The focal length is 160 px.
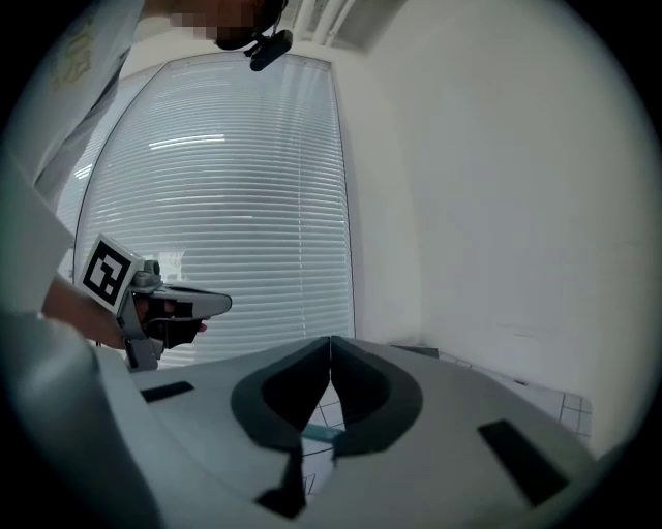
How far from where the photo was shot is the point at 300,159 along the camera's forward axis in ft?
1.58

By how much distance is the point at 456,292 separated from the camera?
16.35 inches

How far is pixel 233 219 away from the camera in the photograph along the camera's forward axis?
1.330ft

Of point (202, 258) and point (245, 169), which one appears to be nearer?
point (202, 258)

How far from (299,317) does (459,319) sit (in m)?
0.51

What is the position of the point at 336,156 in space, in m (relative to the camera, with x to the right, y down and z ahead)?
(0.018, -0.398, 0.520)

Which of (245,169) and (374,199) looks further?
(374,199)

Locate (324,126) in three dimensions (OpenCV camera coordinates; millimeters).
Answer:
(-31, -557, 521)

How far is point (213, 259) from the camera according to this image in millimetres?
380

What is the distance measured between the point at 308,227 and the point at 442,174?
0.49 metres

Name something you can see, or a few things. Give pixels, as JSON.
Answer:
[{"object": "knife", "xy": [323, 435]}]

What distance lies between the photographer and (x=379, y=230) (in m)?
0.52

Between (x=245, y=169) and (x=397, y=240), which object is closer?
(x=245, y=169)

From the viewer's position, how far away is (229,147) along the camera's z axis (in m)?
0.41

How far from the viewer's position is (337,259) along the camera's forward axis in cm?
50.0

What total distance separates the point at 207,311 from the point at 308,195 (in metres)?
0.43

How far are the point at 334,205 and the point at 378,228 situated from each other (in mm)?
169

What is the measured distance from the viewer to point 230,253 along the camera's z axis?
39.7 cm
